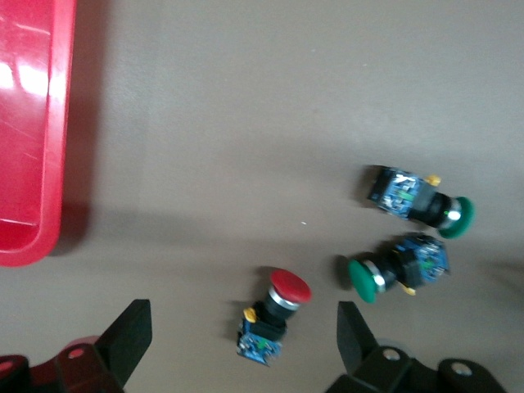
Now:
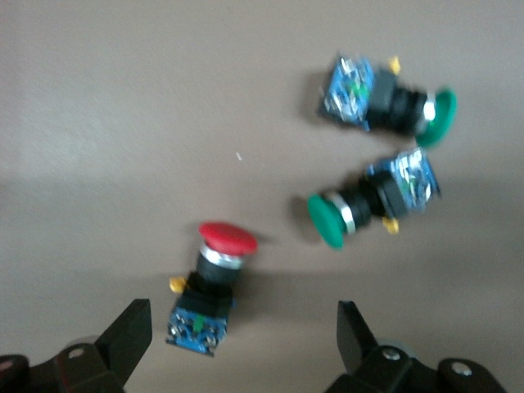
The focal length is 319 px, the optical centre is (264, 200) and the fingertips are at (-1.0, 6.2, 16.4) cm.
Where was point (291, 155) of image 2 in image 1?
[341, 226]
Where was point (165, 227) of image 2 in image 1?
[240, 267]
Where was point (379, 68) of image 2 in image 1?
[424, 181]
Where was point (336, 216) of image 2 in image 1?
[371, 280]
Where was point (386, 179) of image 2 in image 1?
[412, 259]
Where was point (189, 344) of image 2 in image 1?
[253, 356]
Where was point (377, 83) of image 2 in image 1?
[421, 192]
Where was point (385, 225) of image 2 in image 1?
[405, 290]
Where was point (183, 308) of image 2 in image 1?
[252, 332]
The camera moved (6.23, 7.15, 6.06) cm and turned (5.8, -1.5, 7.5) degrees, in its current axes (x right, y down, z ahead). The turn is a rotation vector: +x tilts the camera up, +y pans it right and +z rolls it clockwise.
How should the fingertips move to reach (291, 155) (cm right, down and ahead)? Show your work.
Same point in image 1: (341, 226)
Lens distortion: small
With the camera's turn undone = (341, 226) rotated by (-5.8, 1.5, -7.5) degrees = (356, 248)
Parallax in y = 248 - 155 = 93 px
Pixels from centre = 248 - 200 = 48 px
Depth = (focal length * move down - pixels from centre * move ahead) / parallax = (319 * 7.15 - 48 * 6.06) / 93 = (2280.85 - 290.88) / 93 = 1989.97 / 93 = 21.4 cm
Right of the camera = (x - centre x) * depth / focal length = (291 - 264) * 21.4 / 319 = 1.8 cm
Down from the camera = (y - centre y) * depth / focal length = (155 - 200) * 21.4 / 319 = -3.0 cm
From the fingertips = (right, down, depth) - fingertips = (1.8, -3.0, 21.4) - (-1.0, 6.2, 16.4) = (2.8, -9.2, 5.0) cm
Would the fingertips close on that exact spot? no
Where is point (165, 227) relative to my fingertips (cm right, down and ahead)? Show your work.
Same point in image 1: (240, 267)
Lens distortion: small
With the camera's turn undone = (240, 267) rotated by (-5.8, 1.5, -7.5) degrees = (259, 303)
Parallax in x = 259 - 165 = 94 px
Pixels from centre = 259 - 264 = -5 px
Depth = (focal length * move right - pixels from centre * move ahead) / parallax = (319 * 6.23 - (-5) * 6.06) / 94 = (1987.37 - (-30.3)) / 94 = 2017.67 / 94 = 21.5 cm
Right of the camera = (x - centre x) * depth / focal length = (165 - 264) * 21.5 / 319 = -6.7 cm
Down from the camera = (y - centre y) * depth / focal length = (227 - 200) * 21.5 / 319 = 1.8 cm
From the fingertips = (right, down, depth) - fingertips = (-6.7, 1.8, 21.5) - (-1.0, 6.2, 16.4) = (-5.7, -4.4, 5.1) cm
Would the fingertips close on that exact spot? no
